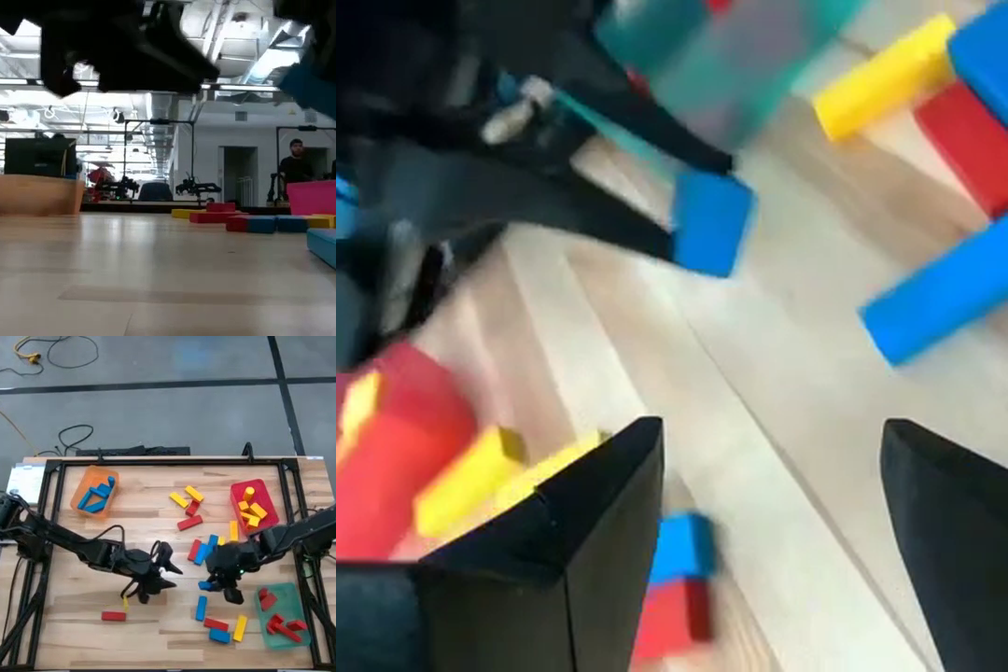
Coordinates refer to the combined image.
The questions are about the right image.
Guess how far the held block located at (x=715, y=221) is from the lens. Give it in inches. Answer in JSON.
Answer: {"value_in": 6}
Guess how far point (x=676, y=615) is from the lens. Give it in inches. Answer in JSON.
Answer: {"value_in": 9}
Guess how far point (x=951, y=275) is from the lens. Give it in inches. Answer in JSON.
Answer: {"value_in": 9}
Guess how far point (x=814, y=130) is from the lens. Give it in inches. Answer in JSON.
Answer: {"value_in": 13}
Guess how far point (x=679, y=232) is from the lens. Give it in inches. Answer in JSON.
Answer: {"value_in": 6}
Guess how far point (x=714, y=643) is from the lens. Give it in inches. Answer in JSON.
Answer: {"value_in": 9}
